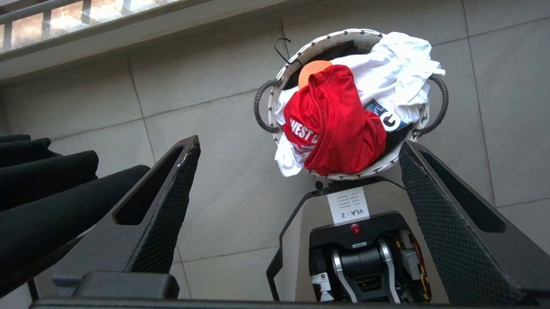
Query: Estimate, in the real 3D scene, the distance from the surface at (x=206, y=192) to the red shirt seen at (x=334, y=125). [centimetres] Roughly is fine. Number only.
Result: 69
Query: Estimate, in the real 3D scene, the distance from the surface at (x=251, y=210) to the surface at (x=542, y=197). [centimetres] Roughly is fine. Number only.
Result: 106
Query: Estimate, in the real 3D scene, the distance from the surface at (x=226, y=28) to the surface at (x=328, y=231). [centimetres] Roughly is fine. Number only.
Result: 81
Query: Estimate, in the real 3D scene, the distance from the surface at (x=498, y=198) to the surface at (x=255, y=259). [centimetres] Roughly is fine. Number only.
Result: 94
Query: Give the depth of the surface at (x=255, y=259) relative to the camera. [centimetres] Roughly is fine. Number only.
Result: 114
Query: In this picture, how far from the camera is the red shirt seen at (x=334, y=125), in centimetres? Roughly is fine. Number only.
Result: 62
